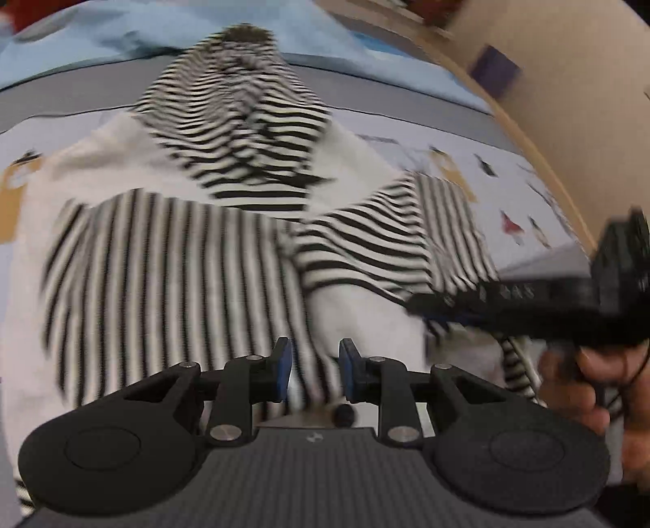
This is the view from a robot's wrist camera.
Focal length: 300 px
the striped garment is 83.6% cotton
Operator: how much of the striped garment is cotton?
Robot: 83.6%
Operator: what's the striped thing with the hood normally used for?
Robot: wearing as clothing
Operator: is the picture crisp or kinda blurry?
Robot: a bit blurry
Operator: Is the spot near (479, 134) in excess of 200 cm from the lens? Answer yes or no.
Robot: No.
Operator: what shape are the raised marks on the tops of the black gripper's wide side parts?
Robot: they're round, like flat discs.
